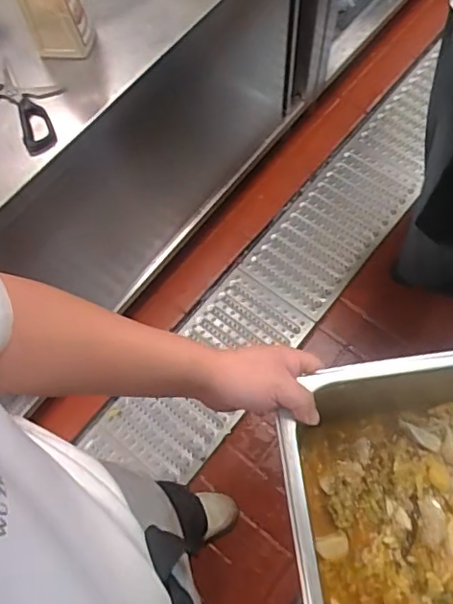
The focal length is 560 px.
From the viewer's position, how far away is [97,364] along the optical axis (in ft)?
1.52

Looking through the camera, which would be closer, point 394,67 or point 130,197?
point 130,197

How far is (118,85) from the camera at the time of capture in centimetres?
85.9

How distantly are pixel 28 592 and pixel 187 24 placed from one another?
83.3 centimetres

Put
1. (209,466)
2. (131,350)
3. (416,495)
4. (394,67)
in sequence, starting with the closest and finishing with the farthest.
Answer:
(131,350) → (416,495) → (209,466) → (394,67)

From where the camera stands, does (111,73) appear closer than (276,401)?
No

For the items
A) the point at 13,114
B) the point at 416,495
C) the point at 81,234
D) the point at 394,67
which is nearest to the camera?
the point at 416,495

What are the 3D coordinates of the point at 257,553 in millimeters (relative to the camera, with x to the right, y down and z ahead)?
(74, 592, 1332)

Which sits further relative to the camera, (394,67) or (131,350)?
(394,67)

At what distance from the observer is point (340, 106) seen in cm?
184.6

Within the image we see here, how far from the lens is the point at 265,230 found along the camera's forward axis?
1.70 meters

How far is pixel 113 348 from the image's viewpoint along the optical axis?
463 mm

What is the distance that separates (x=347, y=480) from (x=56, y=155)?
580mm

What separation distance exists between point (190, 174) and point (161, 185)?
12.5 centimetres

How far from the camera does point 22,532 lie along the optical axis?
0.862ft

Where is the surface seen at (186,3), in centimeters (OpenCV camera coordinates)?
(-6.7, -50.6, 92.1)

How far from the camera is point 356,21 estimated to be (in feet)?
5.75

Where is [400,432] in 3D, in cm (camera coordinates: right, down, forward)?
(19.3, 14.5, 61.9)

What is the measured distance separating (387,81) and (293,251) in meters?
0.71

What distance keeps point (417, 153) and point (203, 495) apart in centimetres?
124.1

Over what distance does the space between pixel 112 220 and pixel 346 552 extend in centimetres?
97.7

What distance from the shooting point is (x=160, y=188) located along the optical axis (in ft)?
4.84

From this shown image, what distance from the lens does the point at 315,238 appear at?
168.4cm
